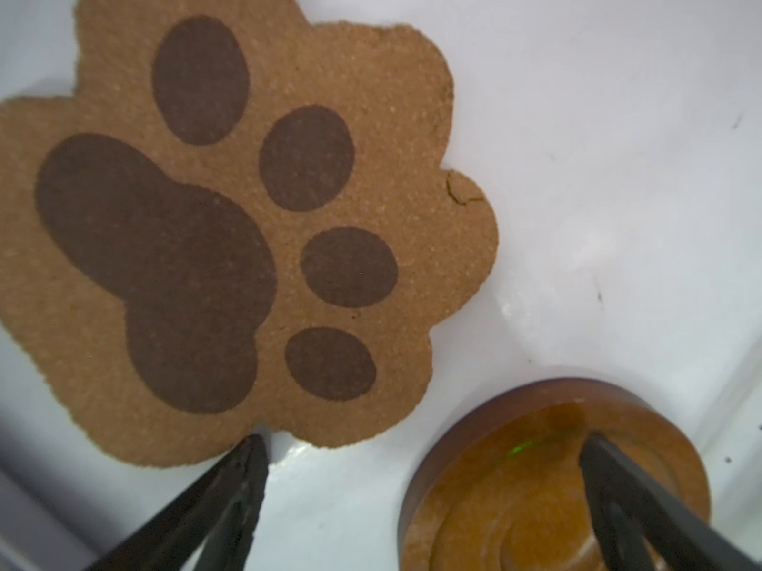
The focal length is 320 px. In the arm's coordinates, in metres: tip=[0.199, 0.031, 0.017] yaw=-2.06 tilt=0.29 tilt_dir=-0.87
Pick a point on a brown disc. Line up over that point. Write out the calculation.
Brown disc: at (495, 508)
Where the gripper would land: (414, 431)
Gap right in the image ≈ 0.024 m
Gap up in the image ≈ -0.022 m
Image right, in the arm's axes = (cos(yaw), sin(yaw)) = (cos(-2.06), sin(-2.06)) = (-0.470, -0.883)
Image up, in the arm's axes = (-sin(yaw), cos(yaw)) = (0.883, -0.470)
Move = gap right * image right + gap up * image up = 0.024 * (-0.470, -0.883) + (-0.022) * (0.883, -0.470) = (-0.031, -0.011) m
New position = tip + move = (0.199, 0.031) + (-0.031, -0.011) = (0.168, 0.020) m
Length of the move = sqrt((-0.031)^2 + (-0.011)^2) = 0.033 m
Lined up already (within 0.02 m)? 0.033 >= 0.02, so no
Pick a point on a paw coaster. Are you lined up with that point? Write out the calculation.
Paw coaster: at (231, 239)
Where the gripper would land: (414, 431)
Gap right in the image ≈ -0.046 m
Gap up in the image ≈ 0.059 m
Image right, in the arm's axes = (cos(yaw), sin(yaw)) = (cos(-2.06), sin(-2.06)) = (-0.470, -0.883)
Image up, in the arm's axes = (-sin(yaw), cos(yaw)) = (0.883, -0.470)
Move = gap right * image right + gap up * image up = -0.046 * (-0.470, -0.883) + 0.059 * (0.883, -0.470) = (0.074, 0.013) m
New position = tip + move = (0.199, 0.031) + (0.074, 0.013) = (0.273, 0.044) m
Length of the move = sqrt(0.074^2 + 0.013^2) = 0.075 m
Lined up (within 0.02 m)? 0.075 >= 0.02, so no
